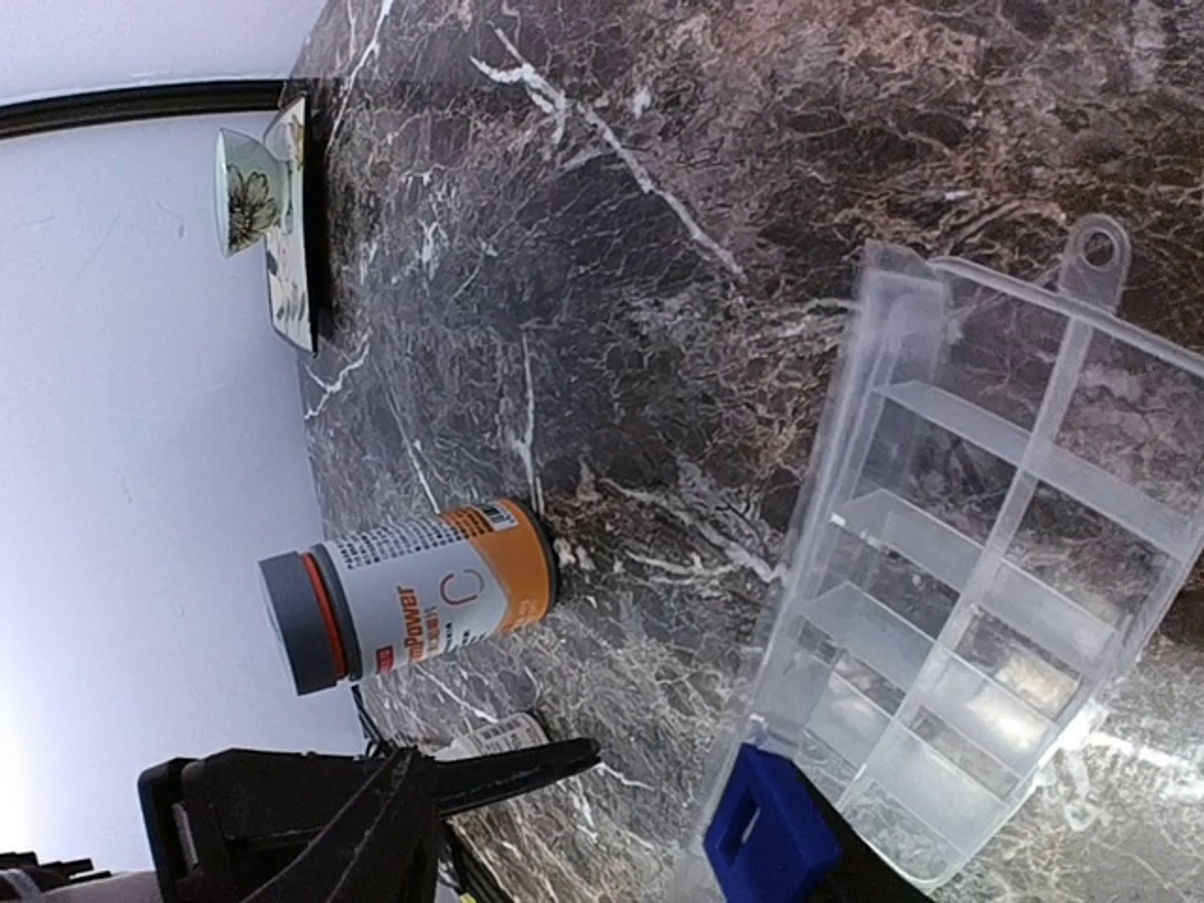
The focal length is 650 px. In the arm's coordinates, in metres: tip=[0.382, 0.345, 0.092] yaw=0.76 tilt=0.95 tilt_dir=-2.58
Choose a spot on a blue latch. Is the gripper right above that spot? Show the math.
Blue latch: pixel (772, 847)
Going straight down, the gripper lands at: (861, 618)
Error right in the image ≈ 0.032 m (measured in the arm's xy plane; from this camera angle, the point appears left of the landing spot)
Error up in the image ≈ 0.007 m (measured in the arm's xy plane; from this camera angle, the point appears below the landing spot)
Image right, in the arm's axes = (cos(yaw), sin(yaw)) = (cos(0.76), sin(0.76)) = (0.725, 0.689)
Image up, in the arm's axes = (-sin(yaw), cos(yaw)) = (-0.689, 0.725)
Move = error right × image right + error up × image up = 0.032 × (0.725, 0.689) + 0.007 × (-0.689, 0.725) = (0.018, 0.027) m
New position = tip + move = (0.382, 0.345) + (0.018, 0.027) = (0.400, 0.372) m
Length of the move = √(0.018² + 0.027²) = 0.032 m
Lined up (within 0.02 m)? 0.032 ≥ 0.02, so no
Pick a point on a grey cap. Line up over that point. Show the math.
Grey cap: pixel (290, 593)
Going straight down, the gripper lands at: (861, 618)
Error right in the image ≈ -0.137 m
Error up in the image ≈ -0.022 m (measured in the arm's xy plane; from this camera angle, the point appears above the landing spot)
Image right, in the arm's axes = (cos(yaw), sin(yaw)) = (cos(0.76), sin(0.76)) = (0.725, 0.689)
Image up, in the arm's axes = (-sin(yaw), cos(yaw)) = (-0.689, 0.725)
Move = error right × image right + error up × image up = -0.137 × (0.725, 0.689) + (-0.022) × (-0.689, 0.725) = (-0.084, -0.110) m
New position = tip + move = (0.382, 0.345) + (-0.084, -0.110) = (0.298, 0.235) m
Length of the move = √((-0.084)² + (-0.110)²) = 0.138 m
Lined up to begin with (within 0.02 m)? 0.138 ≥ 0.02, so no
